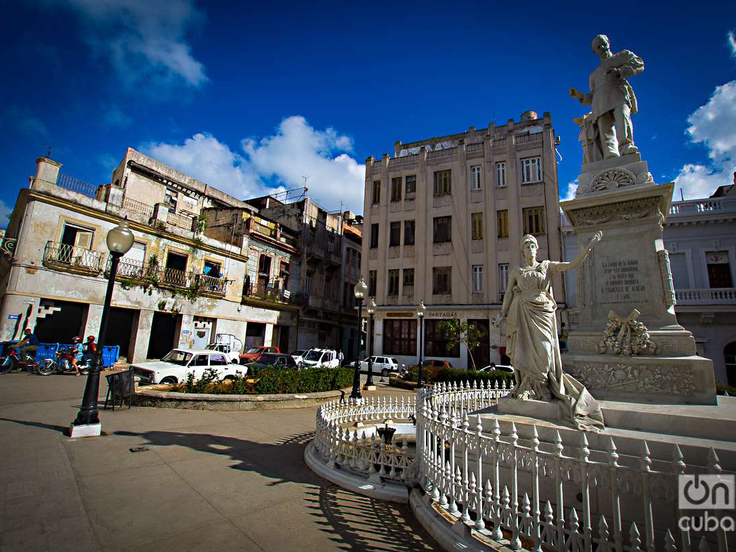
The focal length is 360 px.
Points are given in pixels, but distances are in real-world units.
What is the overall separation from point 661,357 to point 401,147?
30.4 metres

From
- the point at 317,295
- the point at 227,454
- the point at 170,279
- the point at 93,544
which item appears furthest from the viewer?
the point at 317,295

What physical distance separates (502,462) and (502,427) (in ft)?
1.53

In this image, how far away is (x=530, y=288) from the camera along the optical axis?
16.7ft

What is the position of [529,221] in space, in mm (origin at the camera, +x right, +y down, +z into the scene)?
(11329, -3789, 25055)

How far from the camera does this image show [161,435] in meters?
6.89

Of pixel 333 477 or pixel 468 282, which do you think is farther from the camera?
pixel 468 282

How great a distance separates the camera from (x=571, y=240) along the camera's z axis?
76.3ft

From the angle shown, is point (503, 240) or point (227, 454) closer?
point (227, 454)

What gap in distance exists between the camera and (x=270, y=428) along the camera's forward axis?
7.97 metres

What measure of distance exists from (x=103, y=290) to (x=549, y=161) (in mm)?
28786

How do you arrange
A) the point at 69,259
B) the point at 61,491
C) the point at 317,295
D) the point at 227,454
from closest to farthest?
the point at 61,491 < the point at 227,454 < the point at 69,259 < the point at 317,295

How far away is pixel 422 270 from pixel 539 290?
22.3 metres

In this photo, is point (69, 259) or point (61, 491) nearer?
point (61, 491)

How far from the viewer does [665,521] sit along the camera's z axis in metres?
3.16

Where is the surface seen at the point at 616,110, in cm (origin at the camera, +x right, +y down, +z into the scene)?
(458, -306, 658)

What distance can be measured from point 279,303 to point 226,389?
18381 millimetres

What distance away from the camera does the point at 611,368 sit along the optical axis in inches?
207

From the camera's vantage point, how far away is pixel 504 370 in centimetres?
1863

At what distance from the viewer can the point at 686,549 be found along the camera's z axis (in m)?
2.17

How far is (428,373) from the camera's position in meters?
19.1

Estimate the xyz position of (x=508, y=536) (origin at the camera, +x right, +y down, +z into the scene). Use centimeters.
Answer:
(137, 255, 350)

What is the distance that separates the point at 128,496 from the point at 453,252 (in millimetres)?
24605
